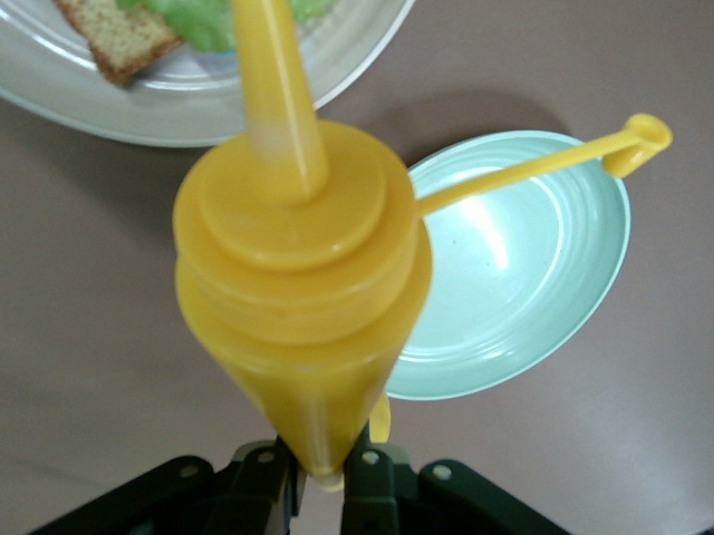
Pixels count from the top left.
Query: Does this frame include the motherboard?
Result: No
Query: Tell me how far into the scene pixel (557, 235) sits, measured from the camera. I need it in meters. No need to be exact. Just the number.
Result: 0.28
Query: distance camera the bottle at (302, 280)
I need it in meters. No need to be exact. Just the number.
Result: 0.07
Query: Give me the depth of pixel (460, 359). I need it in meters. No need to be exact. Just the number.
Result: 0.33
